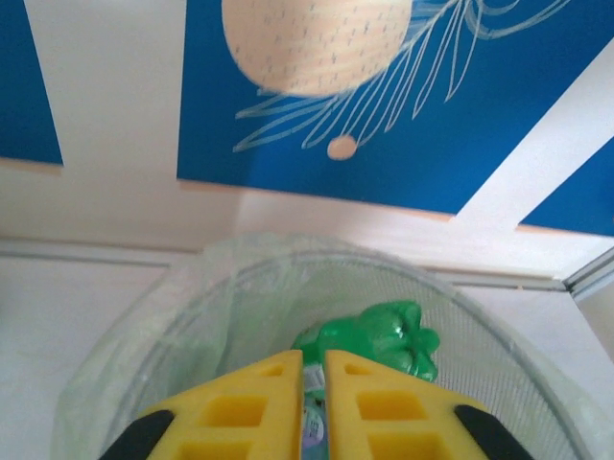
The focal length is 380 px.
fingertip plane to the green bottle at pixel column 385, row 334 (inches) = 4.9
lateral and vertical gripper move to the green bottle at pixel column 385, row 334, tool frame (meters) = 0.049 to the right, 0.098 down
